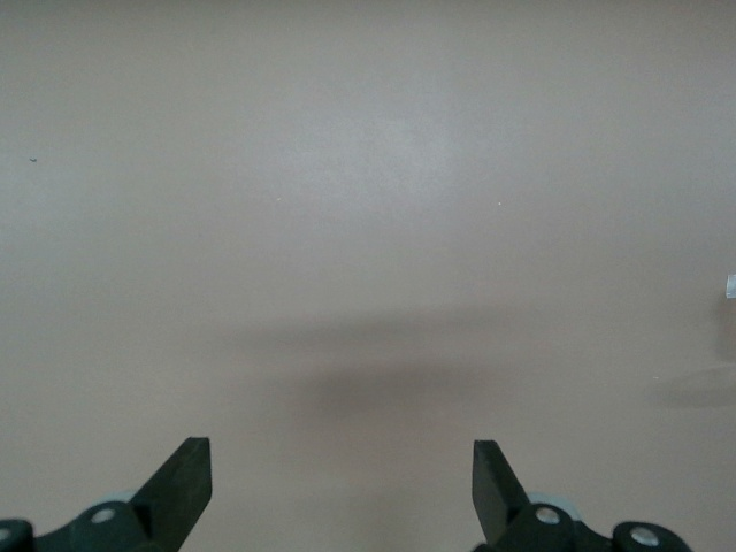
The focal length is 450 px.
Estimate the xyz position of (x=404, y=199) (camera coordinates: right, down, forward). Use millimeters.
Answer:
(41, -102, 560)

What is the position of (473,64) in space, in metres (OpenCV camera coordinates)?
(0.123, -0.262, 0.538)

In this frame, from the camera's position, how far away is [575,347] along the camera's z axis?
57.7 centimetres

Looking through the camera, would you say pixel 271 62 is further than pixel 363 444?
No

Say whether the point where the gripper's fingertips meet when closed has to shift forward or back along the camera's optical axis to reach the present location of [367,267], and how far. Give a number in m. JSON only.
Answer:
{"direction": "forward", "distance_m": 0.407}

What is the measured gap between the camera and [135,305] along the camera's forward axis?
58.4 centimetres

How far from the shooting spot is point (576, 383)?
0.583 meters

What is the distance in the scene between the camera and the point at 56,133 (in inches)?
22.01

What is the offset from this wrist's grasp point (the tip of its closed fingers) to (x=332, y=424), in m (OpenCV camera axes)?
(-0.042, 0.131, 0.433)

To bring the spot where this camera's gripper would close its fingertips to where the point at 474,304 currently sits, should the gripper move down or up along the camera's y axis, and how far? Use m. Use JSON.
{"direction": "up", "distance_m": 0.032}

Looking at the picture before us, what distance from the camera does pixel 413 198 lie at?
559mm

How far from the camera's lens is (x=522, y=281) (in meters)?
0.569

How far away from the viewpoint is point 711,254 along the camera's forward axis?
1.835ft

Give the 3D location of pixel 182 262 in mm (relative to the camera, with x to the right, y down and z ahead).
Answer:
(-245, -24, 576)

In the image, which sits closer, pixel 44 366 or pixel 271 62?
pixel 271 62

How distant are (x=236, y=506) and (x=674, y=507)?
59.9 cm

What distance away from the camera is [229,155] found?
55.8 centimetres

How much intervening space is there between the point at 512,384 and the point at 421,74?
0.410m

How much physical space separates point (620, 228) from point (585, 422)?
0.258 m

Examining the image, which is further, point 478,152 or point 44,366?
point 44,366

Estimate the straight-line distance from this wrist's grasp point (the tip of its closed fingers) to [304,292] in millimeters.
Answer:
422

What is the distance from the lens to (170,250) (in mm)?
574

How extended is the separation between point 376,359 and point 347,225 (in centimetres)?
17.7

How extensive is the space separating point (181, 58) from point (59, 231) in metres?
0.273

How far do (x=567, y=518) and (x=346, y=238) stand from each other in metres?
0.483
